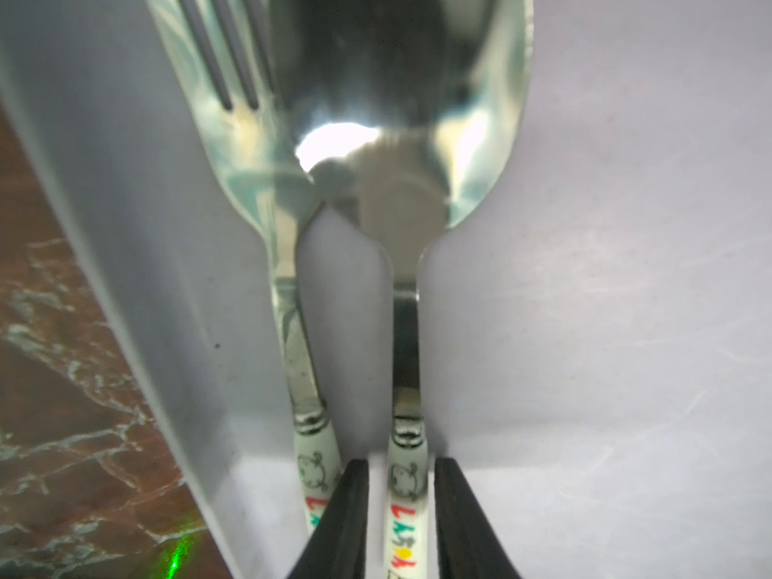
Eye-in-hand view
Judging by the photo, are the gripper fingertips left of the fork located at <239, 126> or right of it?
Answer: right
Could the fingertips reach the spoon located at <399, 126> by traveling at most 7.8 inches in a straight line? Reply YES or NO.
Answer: YES
